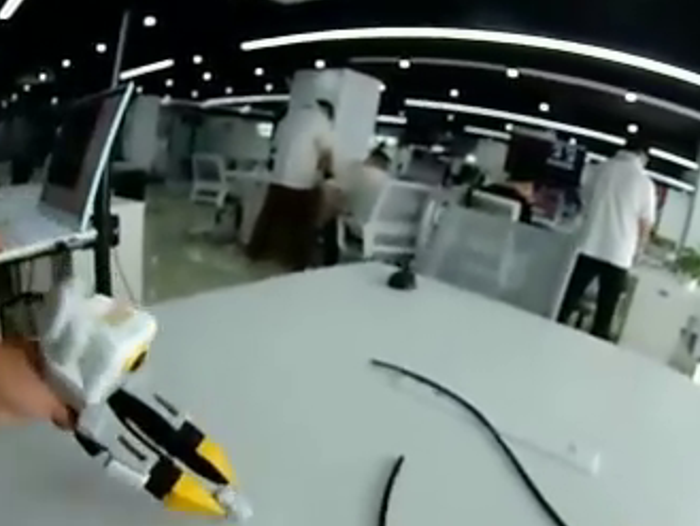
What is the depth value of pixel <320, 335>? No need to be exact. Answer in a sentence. The distance from the camera to pixel <320, 335> is 0.7 m.
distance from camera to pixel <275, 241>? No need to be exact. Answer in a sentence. The camera sees pixel <275, 241> at a depth of 3.9 m.
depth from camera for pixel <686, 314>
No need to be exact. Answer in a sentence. Pixel <686, 314> sits 2.6 m from the camera.
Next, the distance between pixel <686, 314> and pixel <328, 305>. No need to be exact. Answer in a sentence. The distance separating pixel <686, 314> and pixel <328, 305> is roughly 3.1 m.
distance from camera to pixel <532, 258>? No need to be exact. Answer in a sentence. Looking through the camera, pixel <532, 258> is about 1.2 m away.
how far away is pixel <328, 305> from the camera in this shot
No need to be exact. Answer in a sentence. The camera sees pixel <328, 305> at a depth of 0.9 m.
